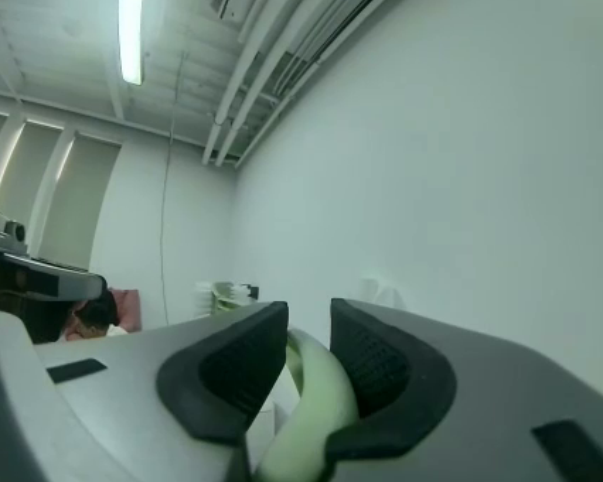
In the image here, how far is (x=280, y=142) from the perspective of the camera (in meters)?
1.591

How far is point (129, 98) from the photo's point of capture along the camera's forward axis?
1.706 meters

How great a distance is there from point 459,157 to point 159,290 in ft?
9.153

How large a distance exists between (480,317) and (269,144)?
1907mm

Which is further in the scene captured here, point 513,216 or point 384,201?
point 384,201

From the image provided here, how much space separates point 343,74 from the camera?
944mm

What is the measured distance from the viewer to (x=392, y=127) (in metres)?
0.670

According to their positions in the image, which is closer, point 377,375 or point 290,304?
point 377,375

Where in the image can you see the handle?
[305, 404]

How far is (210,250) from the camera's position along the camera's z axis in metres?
2.530

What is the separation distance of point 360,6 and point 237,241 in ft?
7.490

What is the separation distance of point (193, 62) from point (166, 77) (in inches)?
15.04

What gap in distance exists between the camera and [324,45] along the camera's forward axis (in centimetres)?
99.0

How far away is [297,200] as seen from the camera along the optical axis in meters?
1.238

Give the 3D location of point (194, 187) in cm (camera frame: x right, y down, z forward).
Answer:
(-137.1, -64.4, 251.6)

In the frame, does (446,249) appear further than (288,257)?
No

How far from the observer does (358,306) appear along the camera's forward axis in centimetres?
10.4

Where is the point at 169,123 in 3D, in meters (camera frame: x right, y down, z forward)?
(-1.698, -1.396, 2.186)
